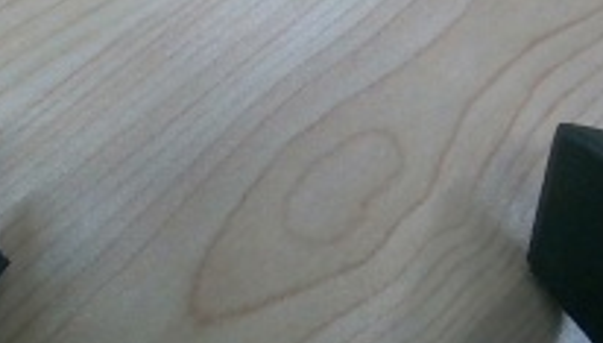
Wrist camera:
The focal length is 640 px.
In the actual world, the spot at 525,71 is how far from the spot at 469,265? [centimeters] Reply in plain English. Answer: About 3.9 centimetres, straight-line.
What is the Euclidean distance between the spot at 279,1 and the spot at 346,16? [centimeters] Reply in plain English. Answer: 1.3 centimetres
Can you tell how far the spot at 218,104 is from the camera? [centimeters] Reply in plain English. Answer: Approximately 11.0 centimetres.
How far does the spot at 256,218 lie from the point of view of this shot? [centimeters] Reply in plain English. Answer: The spot at 256,218 sits about 10.4 centimetres away.
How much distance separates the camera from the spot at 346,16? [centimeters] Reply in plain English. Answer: I'd say 12.1 centimetres.
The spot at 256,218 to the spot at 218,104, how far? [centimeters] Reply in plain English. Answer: They're about 2.2 centimetres apart.
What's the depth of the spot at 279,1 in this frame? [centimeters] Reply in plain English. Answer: 12.0 centimetres or so.
